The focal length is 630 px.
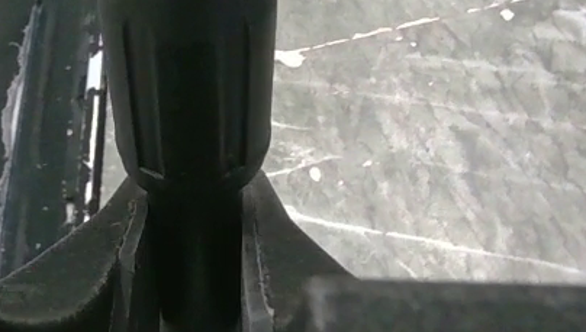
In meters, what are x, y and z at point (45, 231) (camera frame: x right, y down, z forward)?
(-0.153, 0.040, 0.381)

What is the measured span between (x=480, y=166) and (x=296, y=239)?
0.834 feet

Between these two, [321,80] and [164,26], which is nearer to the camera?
[164,26]

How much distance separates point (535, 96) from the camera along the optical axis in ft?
1.119

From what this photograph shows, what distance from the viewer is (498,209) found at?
323 mm

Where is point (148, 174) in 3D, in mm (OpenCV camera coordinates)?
(-22, 1, 94)

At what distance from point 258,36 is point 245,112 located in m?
0.012

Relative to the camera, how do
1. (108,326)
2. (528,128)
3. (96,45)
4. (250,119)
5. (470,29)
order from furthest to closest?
(96,45) → (470,29) → (528,128) → (250,119) → (108,326)

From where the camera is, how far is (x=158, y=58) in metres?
0.079

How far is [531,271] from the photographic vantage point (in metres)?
0.308

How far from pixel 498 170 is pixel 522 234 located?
0.034m

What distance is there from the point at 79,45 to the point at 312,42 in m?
0.175

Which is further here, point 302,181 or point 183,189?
point 302,181

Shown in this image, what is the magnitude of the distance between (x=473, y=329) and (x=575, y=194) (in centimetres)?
30.9

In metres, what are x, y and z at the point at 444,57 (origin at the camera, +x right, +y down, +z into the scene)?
(0.085, -0.062, 0.363)

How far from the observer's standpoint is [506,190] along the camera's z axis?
32.5 cm

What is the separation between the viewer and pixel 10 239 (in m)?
0.382

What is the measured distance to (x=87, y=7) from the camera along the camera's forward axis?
453 mm

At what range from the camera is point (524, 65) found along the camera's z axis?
1.146ft

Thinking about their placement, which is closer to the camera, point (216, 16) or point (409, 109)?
point (216, 16)

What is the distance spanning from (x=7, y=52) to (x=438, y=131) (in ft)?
1.040

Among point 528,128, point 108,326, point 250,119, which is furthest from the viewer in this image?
point 528,128

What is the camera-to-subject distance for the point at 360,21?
0.387 m
